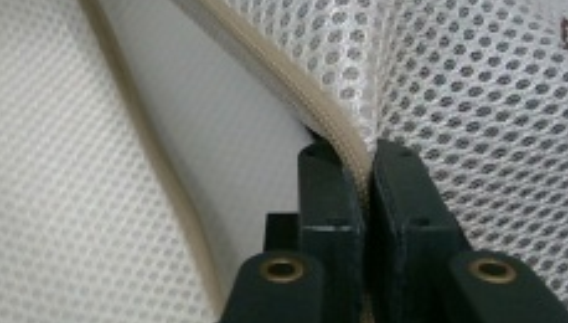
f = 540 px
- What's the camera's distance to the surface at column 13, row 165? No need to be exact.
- 19 cm.
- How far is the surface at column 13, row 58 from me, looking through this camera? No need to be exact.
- 20 cm.
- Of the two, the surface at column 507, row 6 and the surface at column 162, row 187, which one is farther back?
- The surface at column 162, row 187.
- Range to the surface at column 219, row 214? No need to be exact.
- 19 cm.
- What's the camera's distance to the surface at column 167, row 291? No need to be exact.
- 17 cm.
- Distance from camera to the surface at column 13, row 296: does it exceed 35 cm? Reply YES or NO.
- NO.
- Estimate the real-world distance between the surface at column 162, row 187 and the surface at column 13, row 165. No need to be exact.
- 5 cm.
